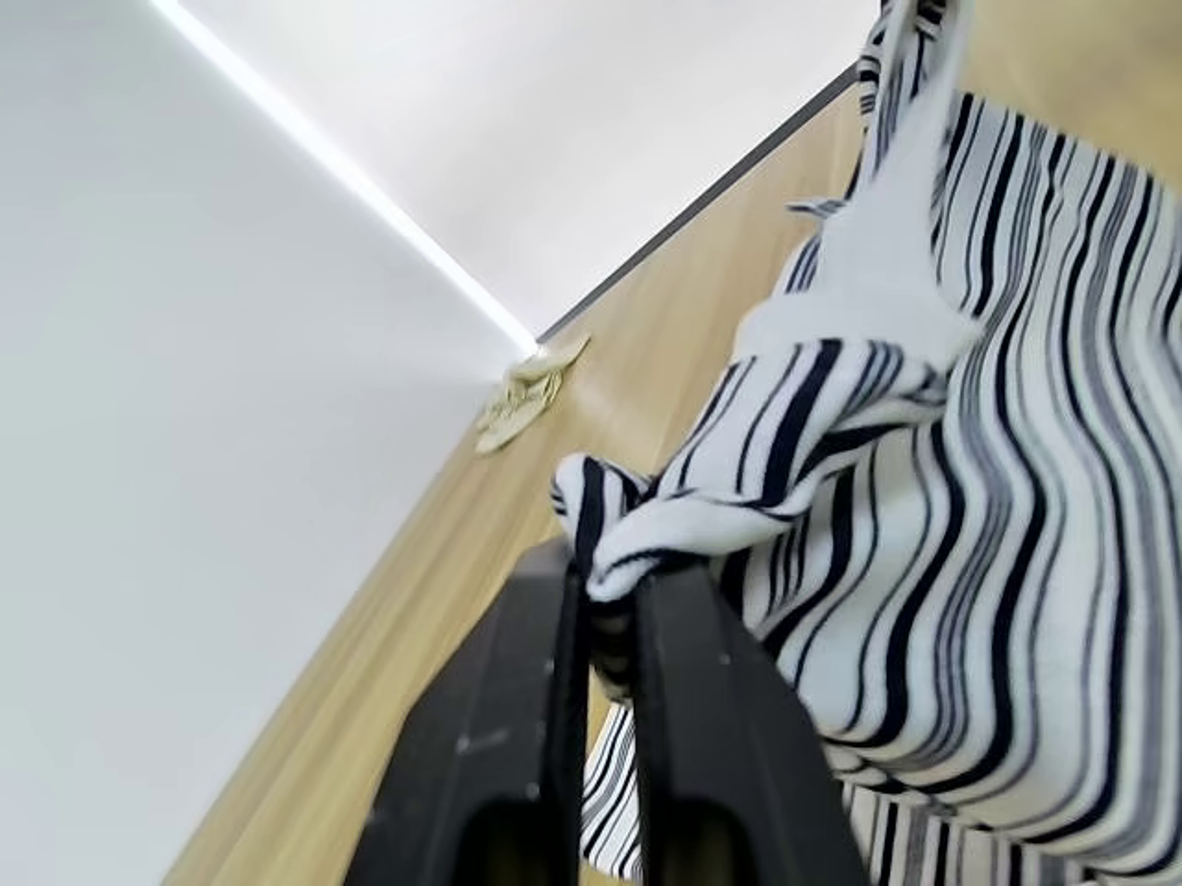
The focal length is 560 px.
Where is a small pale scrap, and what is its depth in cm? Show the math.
Pixel: (527, 392)
Opposite edges: (477, 440), (579, 338)
Apparent span = sqrt((579 - 477)**2 + (440 - 338)**2) = 144 px
Real span ~ 22.6 cm
Depth = focal length * real span / apparent span = 560 * 22.6 / 144 = 87.9 cm
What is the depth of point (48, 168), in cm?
65.0
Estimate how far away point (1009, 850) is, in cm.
14.6
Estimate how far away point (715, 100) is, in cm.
74.5
